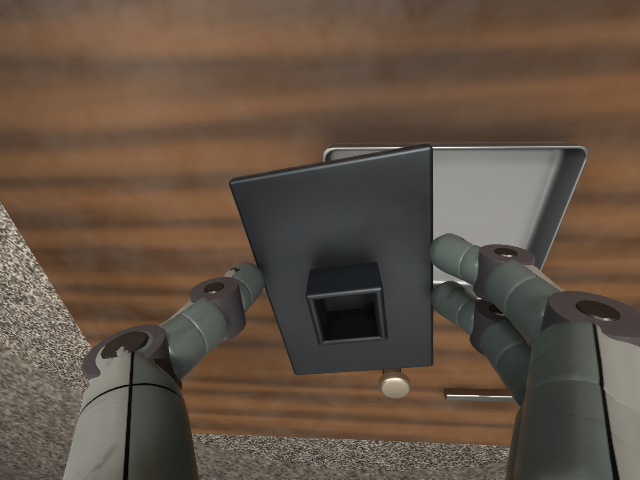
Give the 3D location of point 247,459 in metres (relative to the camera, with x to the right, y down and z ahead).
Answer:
(-0.580, 1.757, 2.216)

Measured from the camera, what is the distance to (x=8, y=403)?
6.932ft

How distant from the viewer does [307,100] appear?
25.0cm

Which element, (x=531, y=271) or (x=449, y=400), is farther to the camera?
(x=449, y=400)

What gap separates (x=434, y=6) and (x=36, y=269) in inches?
81.68

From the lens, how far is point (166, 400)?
63mm

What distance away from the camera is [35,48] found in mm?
248

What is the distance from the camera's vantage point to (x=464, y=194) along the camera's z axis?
274 millimetres

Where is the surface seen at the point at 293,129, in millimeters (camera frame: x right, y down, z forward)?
(-25, -104, 262)

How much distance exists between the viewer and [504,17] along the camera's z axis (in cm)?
21.3

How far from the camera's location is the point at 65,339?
5.654 feet

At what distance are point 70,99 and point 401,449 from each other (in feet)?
8.24

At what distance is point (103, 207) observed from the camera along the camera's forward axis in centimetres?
31.5

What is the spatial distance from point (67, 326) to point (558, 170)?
7.601 feet

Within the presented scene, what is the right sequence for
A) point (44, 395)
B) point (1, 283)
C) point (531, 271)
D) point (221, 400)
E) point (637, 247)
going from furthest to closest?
point (44, 395) > point (1, 283) > point (221, 400) > point (637, 247) > point (531, 271)

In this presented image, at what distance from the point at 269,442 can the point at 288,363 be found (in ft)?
7.09

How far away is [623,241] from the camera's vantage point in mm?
286

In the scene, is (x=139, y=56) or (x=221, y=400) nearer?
(x=139, y=56)

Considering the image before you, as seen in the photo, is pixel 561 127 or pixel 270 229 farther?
pixel 561 127

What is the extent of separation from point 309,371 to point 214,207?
213 millimetres

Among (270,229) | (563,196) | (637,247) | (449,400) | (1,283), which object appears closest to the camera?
(270,229)

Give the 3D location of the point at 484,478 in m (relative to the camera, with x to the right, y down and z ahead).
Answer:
(1.231, 1.785, 2.073)

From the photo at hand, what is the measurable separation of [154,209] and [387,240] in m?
0.29
